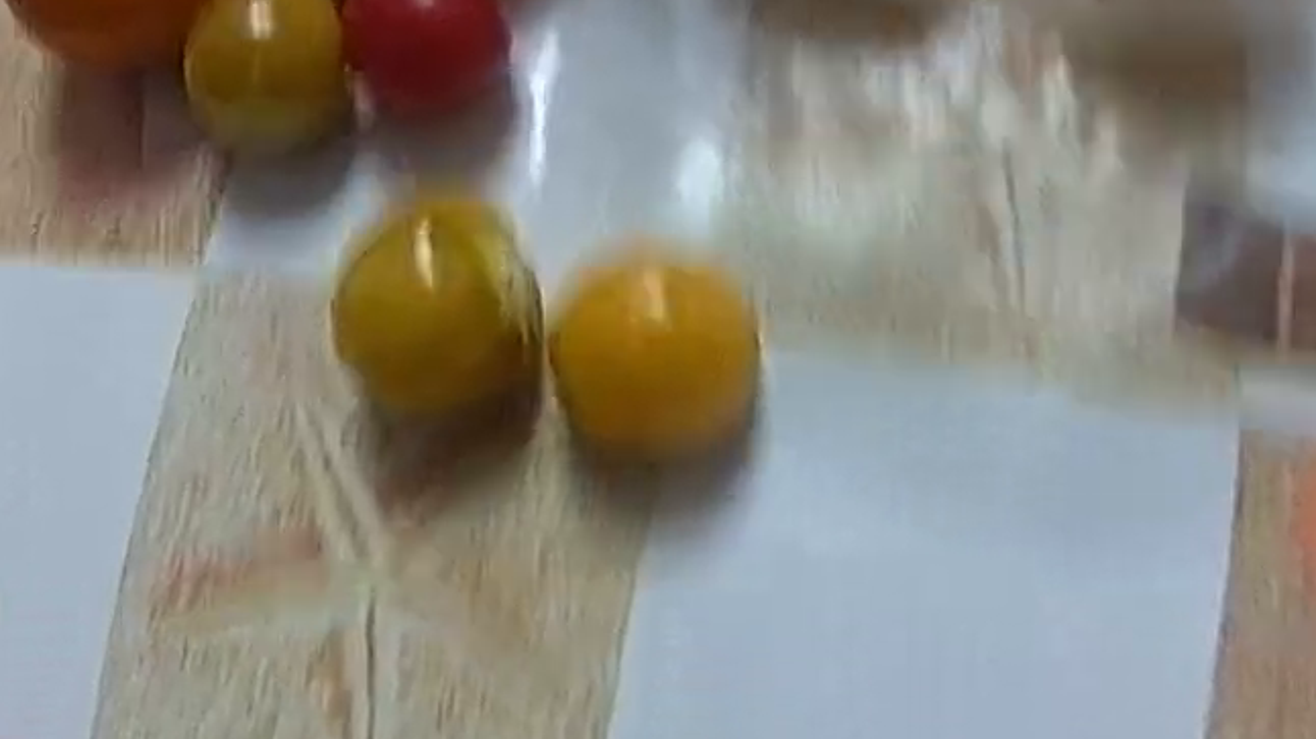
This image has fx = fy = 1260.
### If you flipped this picture across its horizontal axis, on which side of the red tomato located at (420, 13) would the yellow tomato located at (659, 353) be: right or left?
right

### Say someone nudges the red tomato located at (420, 13) straight away from the middle of the picture. Would it slide right or left?
left

### In top-left-origin pixel coordinates, would checking whether the y of the red tomato located at (420, 13) exceeds the y of the yellow tomato located at (659, 353) return true?
no

